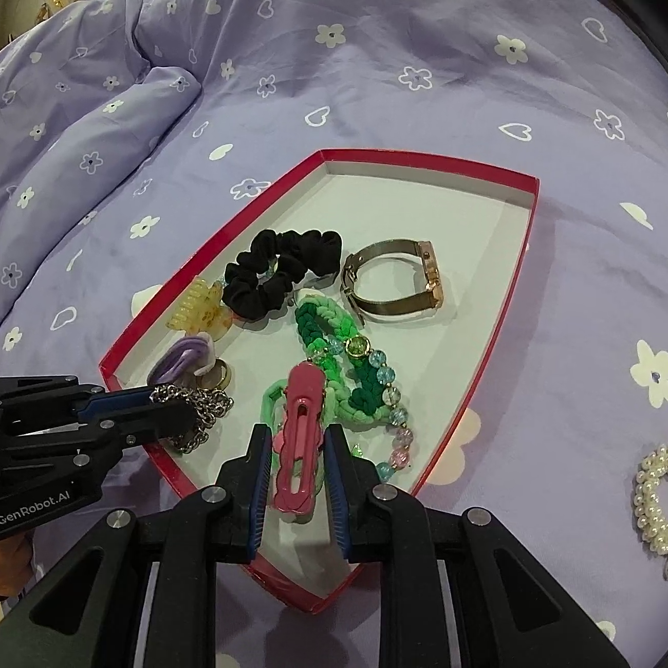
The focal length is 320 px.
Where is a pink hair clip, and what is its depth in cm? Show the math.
Pixel: (299, 441)
Edge pixels: (274, 438), (321, 443)
Apparent size = √((321 - 274)² + (443 - 438)²) = 47 px
Real size ≈ 1.8 cm
Distance from the camera = focal length · real size / apparent size = 320 · 1.8 / 47 = 12.3 cm
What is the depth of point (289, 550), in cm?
11.6
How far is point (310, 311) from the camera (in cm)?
17.2
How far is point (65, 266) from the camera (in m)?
0.367
